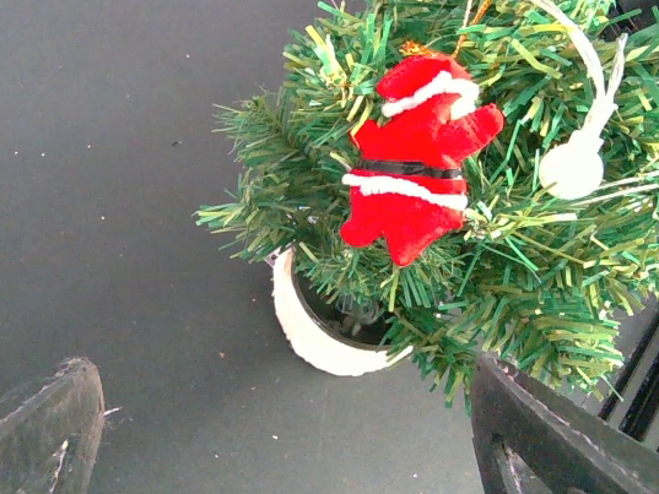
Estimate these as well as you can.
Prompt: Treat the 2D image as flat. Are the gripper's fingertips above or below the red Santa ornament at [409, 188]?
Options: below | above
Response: below

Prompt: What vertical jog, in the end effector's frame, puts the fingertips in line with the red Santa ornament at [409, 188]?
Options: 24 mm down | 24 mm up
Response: 24 mm up

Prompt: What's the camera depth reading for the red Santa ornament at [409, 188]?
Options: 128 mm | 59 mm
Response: 128 mm

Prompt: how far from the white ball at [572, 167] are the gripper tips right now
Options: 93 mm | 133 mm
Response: 93 mm

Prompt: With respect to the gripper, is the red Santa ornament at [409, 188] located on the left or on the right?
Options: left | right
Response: right

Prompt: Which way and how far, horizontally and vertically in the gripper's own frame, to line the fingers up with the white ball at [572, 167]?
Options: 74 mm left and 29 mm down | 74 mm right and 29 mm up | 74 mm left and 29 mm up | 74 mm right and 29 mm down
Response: 74 mm right and 29 mm up

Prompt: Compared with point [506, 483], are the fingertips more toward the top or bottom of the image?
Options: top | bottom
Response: top

